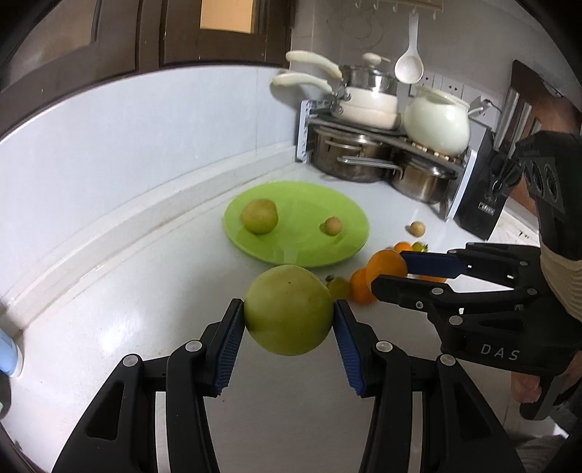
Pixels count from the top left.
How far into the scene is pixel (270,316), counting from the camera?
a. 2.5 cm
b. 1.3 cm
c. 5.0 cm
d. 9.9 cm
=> d
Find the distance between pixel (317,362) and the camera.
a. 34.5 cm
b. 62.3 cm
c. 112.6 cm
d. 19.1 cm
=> d
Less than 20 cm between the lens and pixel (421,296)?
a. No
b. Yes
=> b
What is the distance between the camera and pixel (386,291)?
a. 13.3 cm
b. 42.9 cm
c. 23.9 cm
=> a
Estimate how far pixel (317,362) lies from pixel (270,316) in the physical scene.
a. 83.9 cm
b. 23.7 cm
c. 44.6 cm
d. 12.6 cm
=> d
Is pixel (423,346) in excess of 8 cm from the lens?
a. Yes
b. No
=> a
